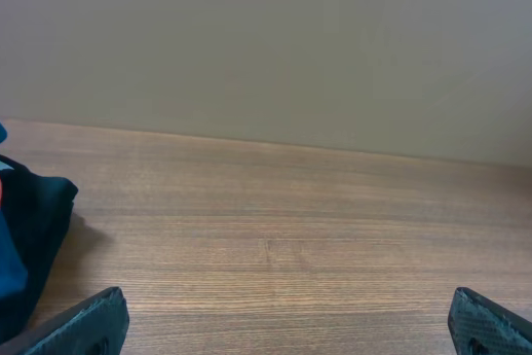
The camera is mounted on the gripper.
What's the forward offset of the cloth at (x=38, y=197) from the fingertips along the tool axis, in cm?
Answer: 18.2 cm
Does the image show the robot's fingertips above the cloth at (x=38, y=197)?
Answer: no
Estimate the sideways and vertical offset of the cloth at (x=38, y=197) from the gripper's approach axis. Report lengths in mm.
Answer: left by 219 mm and down by 62 mm
